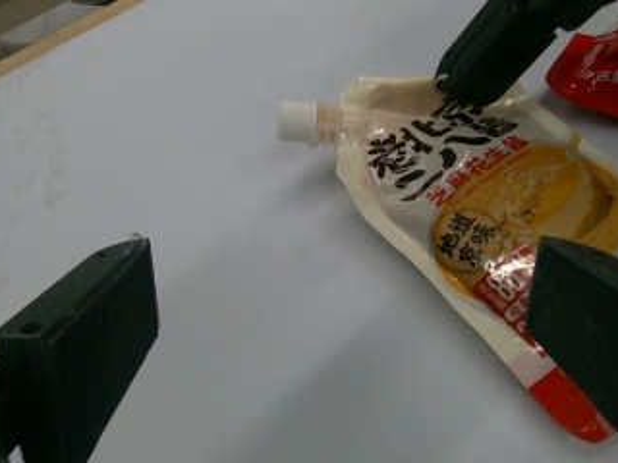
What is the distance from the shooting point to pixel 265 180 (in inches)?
8.35

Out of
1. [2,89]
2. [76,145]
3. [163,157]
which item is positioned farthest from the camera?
[2,89]

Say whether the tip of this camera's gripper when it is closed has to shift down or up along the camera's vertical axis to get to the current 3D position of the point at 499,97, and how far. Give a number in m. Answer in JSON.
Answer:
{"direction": "up", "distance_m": 0.067}

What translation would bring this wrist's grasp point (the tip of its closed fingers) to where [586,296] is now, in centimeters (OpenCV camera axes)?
(4.5, 0.4, -3.6)

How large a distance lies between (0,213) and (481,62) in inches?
10.34

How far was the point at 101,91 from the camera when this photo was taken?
0.29m

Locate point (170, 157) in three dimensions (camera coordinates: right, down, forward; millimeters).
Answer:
(-79, -42, 236)

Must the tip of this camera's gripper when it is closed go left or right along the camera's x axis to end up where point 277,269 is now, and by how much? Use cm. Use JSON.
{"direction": "left", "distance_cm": 2.0}

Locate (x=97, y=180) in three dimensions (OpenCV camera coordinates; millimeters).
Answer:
(-122, -29, 236)

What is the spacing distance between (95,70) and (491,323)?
31.8 cm

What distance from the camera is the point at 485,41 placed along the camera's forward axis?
169 millimetres

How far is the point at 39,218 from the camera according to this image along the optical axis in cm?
22.6

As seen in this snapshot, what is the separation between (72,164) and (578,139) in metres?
0.27

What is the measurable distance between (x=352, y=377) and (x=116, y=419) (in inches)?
3.53

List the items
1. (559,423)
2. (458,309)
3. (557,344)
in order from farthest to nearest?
1. (458,309)
2. (559,423)
3. (557,344)

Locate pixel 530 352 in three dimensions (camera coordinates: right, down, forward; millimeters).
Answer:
(69, 38, 133)

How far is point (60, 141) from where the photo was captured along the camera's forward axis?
0.868ft

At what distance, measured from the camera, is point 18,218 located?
9.01 inches

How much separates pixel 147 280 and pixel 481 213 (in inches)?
4.85

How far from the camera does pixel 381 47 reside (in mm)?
261

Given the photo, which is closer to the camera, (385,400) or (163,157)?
(385,400)

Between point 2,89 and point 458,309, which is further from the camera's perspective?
point 2,89

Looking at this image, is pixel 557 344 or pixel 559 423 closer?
pixel 557 344

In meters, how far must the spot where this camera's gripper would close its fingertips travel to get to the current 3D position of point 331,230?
0.07

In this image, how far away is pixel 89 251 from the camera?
20.5cm

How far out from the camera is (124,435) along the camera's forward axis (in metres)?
0.15

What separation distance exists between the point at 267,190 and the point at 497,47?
0.12m
